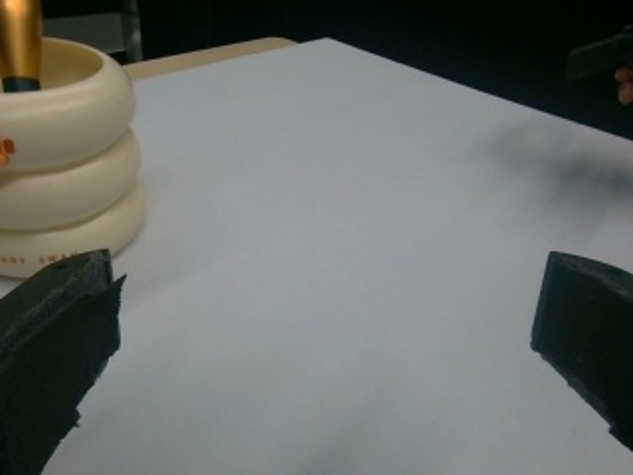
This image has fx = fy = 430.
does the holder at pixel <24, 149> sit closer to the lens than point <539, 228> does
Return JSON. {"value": true}
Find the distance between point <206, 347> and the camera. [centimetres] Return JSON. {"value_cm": 21}
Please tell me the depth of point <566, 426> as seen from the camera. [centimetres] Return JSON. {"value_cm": 21}
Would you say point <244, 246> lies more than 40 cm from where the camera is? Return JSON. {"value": false}
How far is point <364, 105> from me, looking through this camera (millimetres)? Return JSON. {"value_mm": 481}
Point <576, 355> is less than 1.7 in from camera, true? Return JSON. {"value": false}
